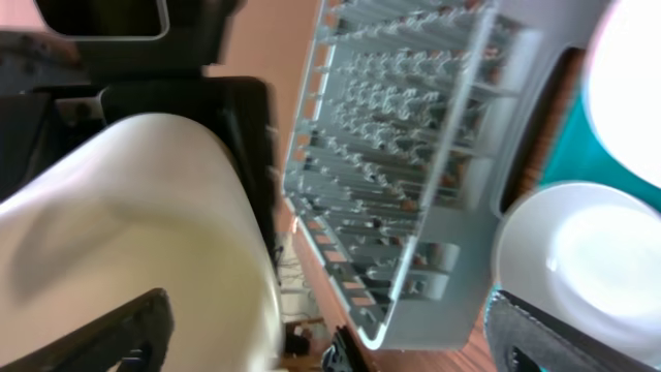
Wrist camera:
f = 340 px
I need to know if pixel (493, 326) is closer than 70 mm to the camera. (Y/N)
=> N
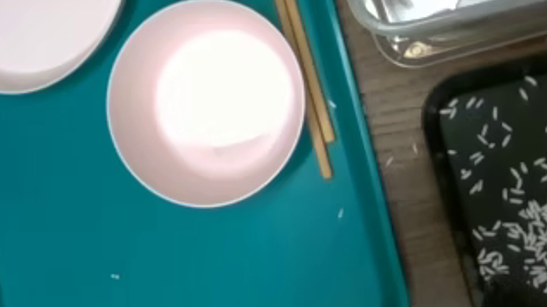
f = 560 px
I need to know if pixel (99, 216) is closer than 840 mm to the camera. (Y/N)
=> Y
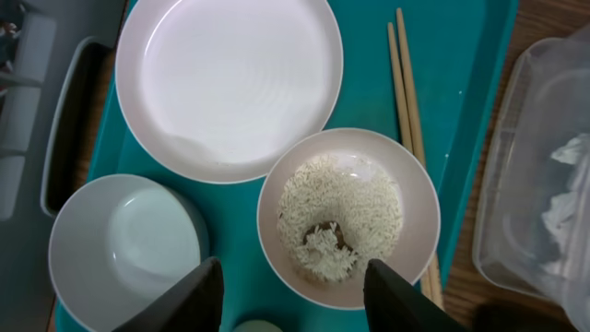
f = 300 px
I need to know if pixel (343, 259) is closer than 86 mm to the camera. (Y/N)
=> N
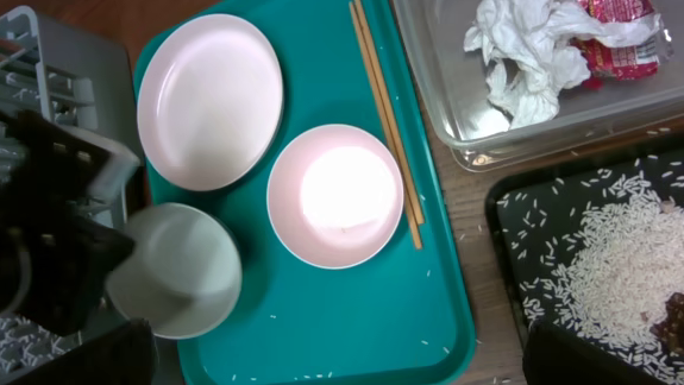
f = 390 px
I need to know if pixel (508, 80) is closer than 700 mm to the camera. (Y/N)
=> Y
